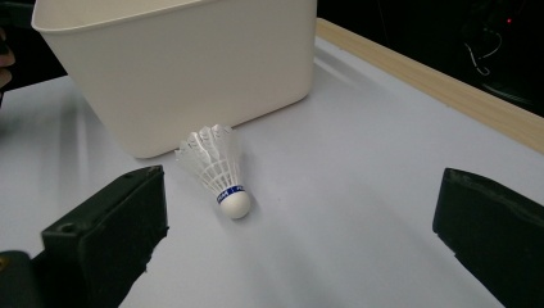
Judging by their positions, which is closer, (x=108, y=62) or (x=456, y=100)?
(x=108, y=62)

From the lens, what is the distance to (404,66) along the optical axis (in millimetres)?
443

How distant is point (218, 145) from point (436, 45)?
1.412 m

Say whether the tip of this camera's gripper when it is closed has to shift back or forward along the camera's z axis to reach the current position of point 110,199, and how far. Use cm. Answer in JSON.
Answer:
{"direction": "back", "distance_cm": 5.1}

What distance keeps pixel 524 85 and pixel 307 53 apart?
147.7 cm

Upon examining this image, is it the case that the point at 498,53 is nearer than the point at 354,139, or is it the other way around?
the point at 354,139

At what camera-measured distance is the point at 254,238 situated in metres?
0.234

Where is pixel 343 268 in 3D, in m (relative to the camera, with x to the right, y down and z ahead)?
(0.054, 0.087, 0.210)

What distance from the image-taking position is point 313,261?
0.708 feet

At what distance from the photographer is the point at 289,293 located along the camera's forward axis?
0.201m

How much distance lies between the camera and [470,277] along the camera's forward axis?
0.649ft

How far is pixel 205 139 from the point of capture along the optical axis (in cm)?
24.8

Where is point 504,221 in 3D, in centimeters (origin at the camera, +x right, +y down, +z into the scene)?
(5.3, 1.5, 6.2)

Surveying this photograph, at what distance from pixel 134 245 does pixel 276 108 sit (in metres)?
0.292

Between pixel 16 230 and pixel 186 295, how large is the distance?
0.621ft

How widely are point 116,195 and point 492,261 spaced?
3.53 inches

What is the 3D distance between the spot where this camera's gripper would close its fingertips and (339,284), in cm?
13.2

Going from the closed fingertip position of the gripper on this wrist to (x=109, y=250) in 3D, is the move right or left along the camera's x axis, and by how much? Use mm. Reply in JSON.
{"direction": "left", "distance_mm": 43}

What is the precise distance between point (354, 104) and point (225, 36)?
0.184 meters

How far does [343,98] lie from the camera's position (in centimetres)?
36.5

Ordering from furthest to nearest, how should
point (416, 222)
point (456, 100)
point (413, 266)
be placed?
point (456, 100), point (416, 222), point (413, 266)

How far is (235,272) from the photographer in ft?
0.704

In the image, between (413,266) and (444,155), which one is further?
(444,155)

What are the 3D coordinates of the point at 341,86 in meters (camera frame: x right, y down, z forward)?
(0.097, -0.092, 0.383)

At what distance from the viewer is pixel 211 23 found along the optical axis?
23.7 cm

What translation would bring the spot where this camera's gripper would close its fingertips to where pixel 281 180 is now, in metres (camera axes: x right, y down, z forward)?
(0.001, 0.020, 0.164)

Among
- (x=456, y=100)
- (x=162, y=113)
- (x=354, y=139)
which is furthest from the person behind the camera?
(x=456, y=100)
